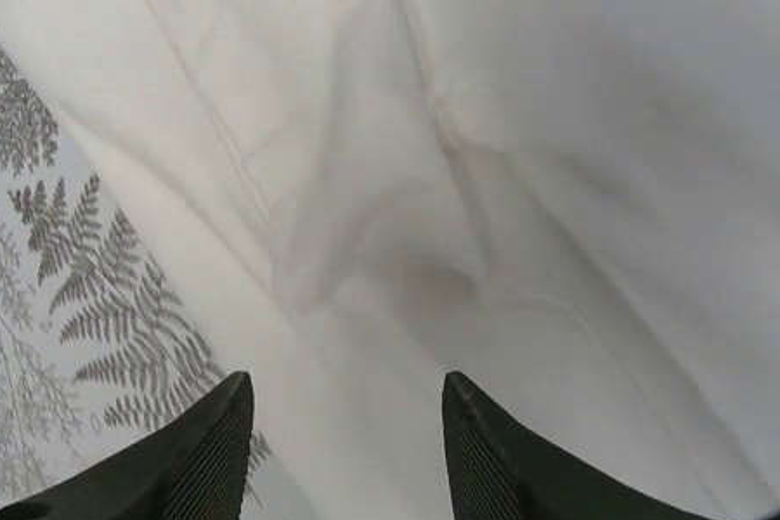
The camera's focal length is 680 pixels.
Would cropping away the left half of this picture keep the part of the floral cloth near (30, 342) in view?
No.
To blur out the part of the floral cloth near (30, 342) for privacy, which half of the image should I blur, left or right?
Left.
